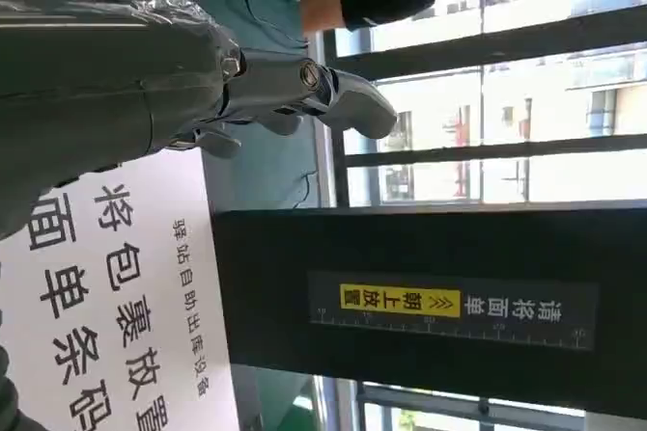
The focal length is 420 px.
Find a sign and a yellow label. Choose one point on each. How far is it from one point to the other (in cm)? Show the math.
Sign: pixel (511, 310), depth ~ 25.0 cm
Yellow label: pixel (388, 299), depth ~ 28.1 cm
Difference in the image plane ~ 6.8 cm
Depth difference = 28.1 - 25.0 = 3.1 cm
Distance = sqrt(difference in the image plane**2 + depth difference**2) = sqrt(6.8**2 + 3.1**2) = 7.5 cm
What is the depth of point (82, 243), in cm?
21.6
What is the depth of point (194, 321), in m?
0.309
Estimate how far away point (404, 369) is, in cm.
29.0
